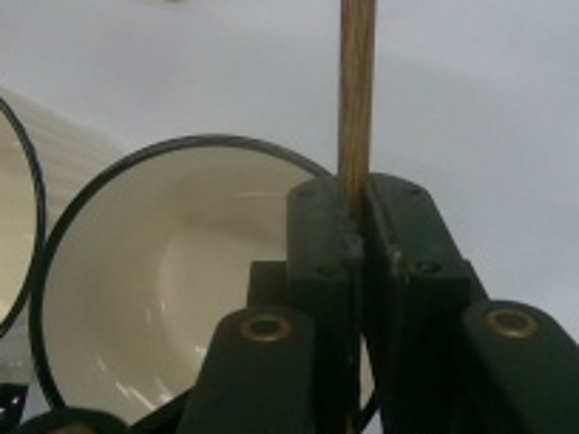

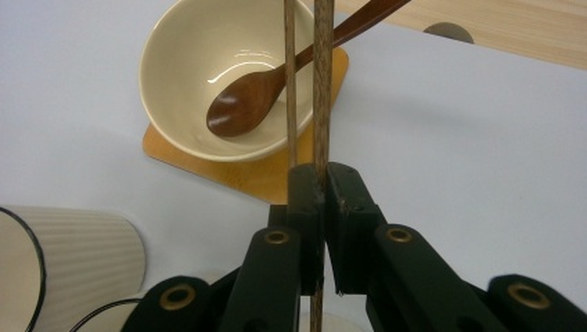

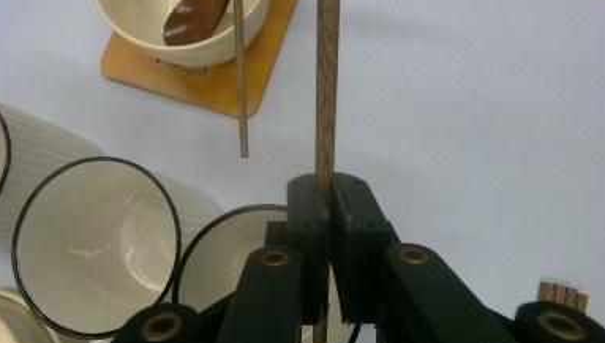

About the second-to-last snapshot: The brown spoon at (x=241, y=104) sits 21.9 cm from the camera.
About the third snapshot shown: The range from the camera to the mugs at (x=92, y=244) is 21.8 cm.
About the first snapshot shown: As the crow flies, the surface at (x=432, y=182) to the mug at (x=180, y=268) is 10.3 cm.
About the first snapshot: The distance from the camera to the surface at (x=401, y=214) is 9.4 cm.
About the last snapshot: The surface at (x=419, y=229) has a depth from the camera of 25.2 cm.
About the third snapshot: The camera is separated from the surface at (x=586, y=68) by 26.6 cm.
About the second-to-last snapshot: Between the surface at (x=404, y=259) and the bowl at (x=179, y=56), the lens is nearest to the surface at (x=404, y=259).
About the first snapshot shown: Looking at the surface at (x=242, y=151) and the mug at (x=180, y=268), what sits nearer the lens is the surface at (x=242, y=151).
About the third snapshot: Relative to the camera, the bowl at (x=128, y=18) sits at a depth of 23.9 cm.
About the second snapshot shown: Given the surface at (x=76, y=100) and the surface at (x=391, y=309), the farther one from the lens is the surface at (x=76, y=100).
